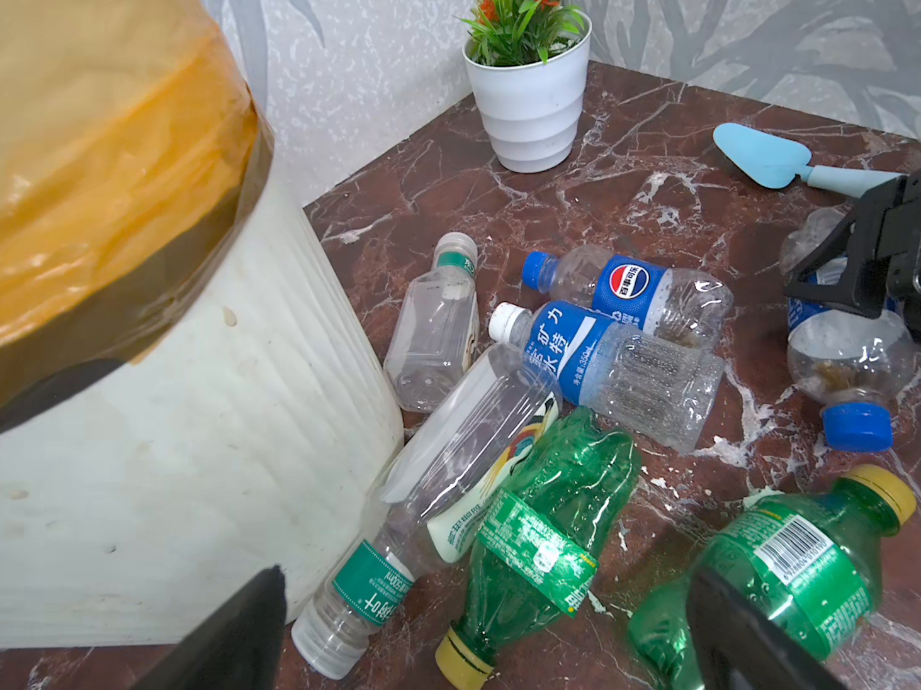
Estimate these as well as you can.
Operator: Tell me whether the jaws would still fall short of the white cap at [506, 313] once pushed 10 cm along their axis. Write 1 for yes and 0 for no.
Robot: 1
Operator: Tell me whether the jaws would still fall short of the green bottle at [796, 554] once pushed 9 cm along their axis. Write 1 for yes and 0 for no.
Robot: 0
Operator: Tell me whether the jaws would still fall short of the yellow cap at [459, 664] once pushed 11 cm along their axis. Write 1 for yes and 0 for no.
Robot: 0
Operator: The yellow cap at [459, 664], left or right of the fingertips, and how much? Tell me briefly.
Robot: For the yellow cap at [459, 664]: 1.1 cm to the left.
